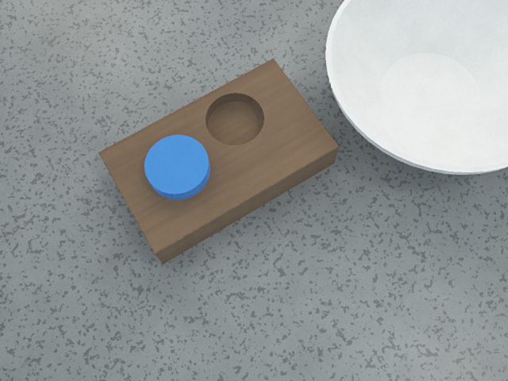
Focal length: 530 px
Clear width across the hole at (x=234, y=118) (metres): 0.034
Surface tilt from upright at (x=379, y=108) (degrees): 57
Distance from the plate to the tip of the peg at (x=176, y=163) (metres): 0.009
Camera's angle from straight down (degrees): 21
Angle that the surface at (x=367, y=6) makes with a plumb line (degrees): 33
